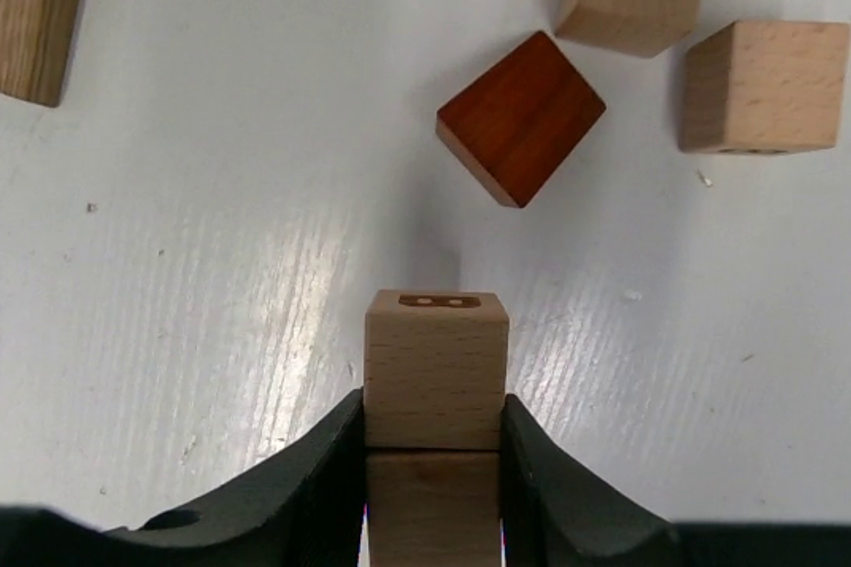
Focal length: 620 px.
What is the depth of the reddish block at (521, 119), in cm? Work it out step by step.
Actual size ≈ 2.9 cm
Opposite edges: (484, 75), (559, 163)
Size in the image = √((559 − 484)² + (163 − 75)²) = 116 px
Distance = focal length × actual size / size in the image = 620 × 2.9 / 116 = 15.5 cm
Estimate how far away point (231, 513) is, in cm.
7.7
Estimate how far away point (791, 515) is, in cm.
20.8
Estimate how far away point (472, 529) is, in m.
0.14
